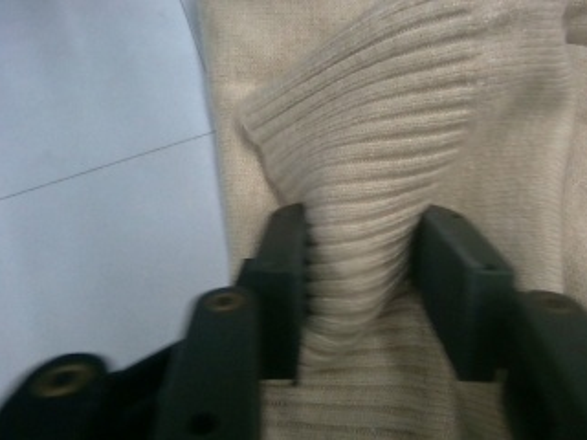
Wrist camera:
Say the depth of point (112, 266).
0.117 m.

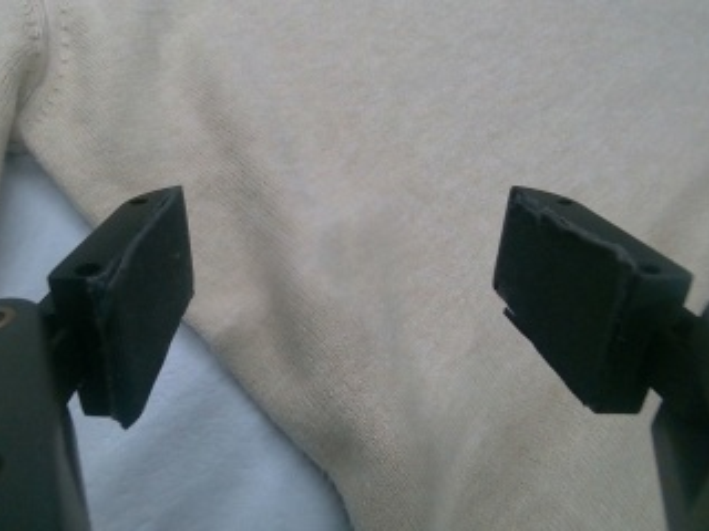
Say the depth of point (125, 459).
0.119 m.

